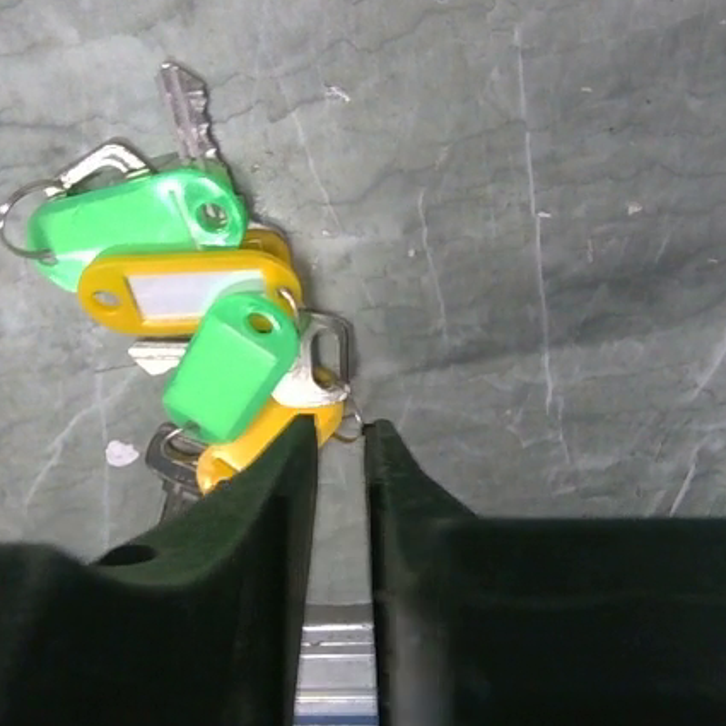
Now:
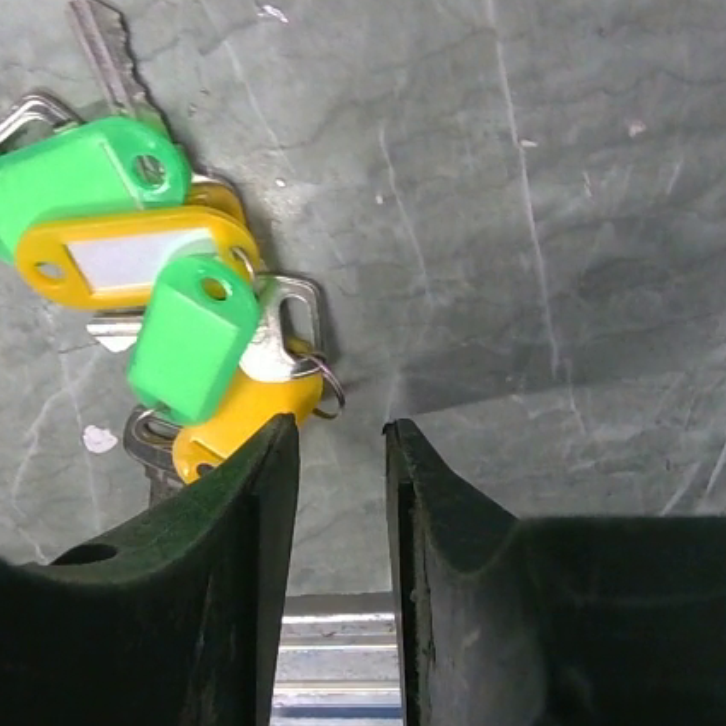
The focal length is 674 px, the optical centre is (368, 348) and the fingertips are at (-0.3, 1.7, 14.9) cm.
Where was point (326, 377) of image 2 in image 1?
[348, 405]
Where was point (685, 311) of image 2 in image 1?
[663, 360]
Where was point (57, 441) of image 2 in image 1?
[79, 454]
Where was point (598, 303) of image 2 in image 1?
[591, 349]
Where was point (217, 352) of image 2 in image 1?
[255, 379]
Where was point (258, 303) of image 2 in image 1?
[299, 337]
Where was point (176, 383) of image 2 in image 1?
[210, 405]
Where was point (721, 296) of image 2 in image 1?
[693, 349]
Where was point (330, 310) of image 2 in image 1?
[357, 345]
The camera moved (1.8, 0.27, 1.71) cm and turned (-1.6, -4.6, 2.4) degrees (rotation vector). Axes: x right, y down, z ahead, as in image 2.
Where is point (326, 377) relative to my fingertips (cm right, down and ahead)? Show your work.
In image 1: (348, 405)
Lens distortion: small
Corrected for the turn = (348, 405) rotated by (1.6, 4.6, -2.4) degrees = (404, 386)
Disparity in x = 404 - 326 = 78 px
Pixels from centre = 404 - 368 = 36 px
Depth = (focal length * move right - pixels from centre * move ahead) / disparity = (674 * 1.8 - 36 * 1.71) / 78 = (1213.2 - 61.56) / 78 = 1151.64 / 78 = 14.8 cm
Right of the camera = (x - centre x) * depth / focal length = (326 - 368) * 14.8 / 674 = -0.9 cm
Down from the camera = (y - centre y) * depth / focal length = (377 - 348) * 14.8 / 674 = 0.6 cm
Offset = (right, down, depth) - fingertips = (-0.9, 0.6, 14.8) - (-0.3, 1.7, 14.9) = (-0.6, -1.1, -0.1) cm
Between the fingers? maybe
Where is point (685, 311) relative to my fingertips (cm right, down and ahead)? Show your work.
In image 1: (663, 360)
Lens distortion: small
Corrected for the turn = (663, 360) rotated by (1.6, 4.6, -2.4) degrees = (730, 327)
Disparity in x = 730 - 685 = 45 px
Pixels from centre = 730 - 368 = 362 px
Depth = (focal length * move right - pixels from centre * move ahead) / disparity = (674 * 1.8 - 362 * 1.71) / 45 = (1213.2 - 619.02) / 45 = 594.18 / 45 = 13.2 cm
Right of the camera = (x - centre x) * depth / focal length = (685 - 368) * 13.2 / 674 = 6.2 cm
Down from the camera = (y - centre y) * depth / focal length = (311 - 348) * 13.2 / 674 = -0.7 cm
Offset = (right, down, depth) - fingertips = (6.2, -0.7, 13.2) - (-0.3, 1.7, 14.9) = (6.5, -2.4, -1.7) cm
Between the fingers? no
